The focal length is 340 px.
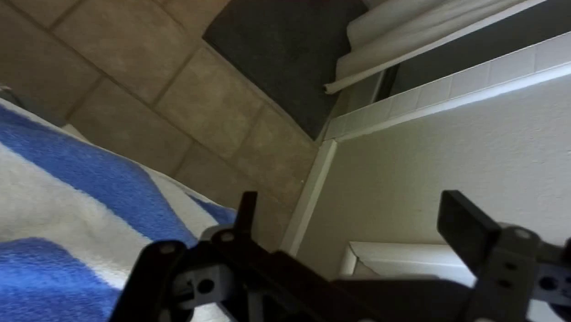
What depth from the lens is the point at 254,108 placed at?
1161 mm

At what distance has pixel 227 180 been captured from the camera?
3.481 ft

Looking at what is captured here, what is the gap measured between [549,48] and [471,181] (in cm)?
38.5

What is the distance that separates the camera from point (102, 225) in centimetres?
26.9

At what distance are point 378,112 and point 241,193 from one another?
550 millimetres

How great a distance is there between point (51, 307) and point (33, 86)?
76.6 centimetres

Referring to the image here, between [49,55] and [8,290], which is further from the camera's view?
[49,55]

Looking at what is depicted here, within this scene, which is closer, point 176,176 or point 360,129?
point 176,176

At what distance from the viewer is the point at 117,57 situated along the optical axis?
0.914 meters

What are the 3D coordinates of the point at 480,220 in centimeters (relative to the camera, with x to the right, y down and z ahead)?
(7.5, 2.3, 12.8)

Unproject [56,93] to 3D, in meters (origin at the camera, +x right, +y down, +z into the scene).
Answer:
(-0.559, -0.164, 0.820)

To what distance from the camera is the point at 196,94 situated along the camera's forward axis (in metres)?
1.039

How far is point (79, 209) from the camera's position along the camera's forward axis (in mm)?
259

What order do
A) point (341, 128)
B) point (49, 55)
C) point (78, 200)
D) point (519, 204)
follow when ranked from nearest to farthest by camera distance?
point (78, 200)
point (519, 204)
point (49, 55)
point (341, 128)

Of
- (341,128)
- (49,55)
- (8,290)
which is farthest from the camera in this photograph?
(341,128)

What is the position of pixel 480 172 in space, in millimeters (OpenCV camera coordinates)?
(445, 26, 764)

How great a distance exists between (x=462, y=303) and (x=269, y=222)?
107.0 cm

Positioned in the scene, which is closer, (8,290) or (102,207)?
(8,290)

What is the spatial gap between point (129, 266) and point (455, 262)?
0.631 m

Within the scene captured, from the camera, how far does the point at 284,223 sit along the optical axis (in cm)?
117.7

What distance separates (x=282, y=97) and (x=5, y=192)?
1065mm

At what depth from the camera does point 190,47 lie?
1.046 meters

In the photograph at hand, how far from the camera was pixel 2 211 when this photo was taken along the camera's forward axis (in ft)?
0.735
